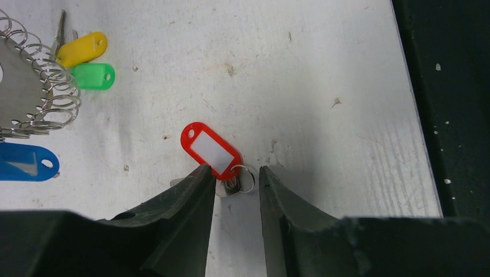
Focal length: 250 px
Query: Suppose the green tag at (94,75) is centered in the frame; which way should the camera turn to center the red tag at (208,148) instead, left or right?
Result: right
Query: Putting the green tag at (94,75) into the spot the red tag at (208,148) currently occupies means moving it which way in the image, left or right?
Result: right
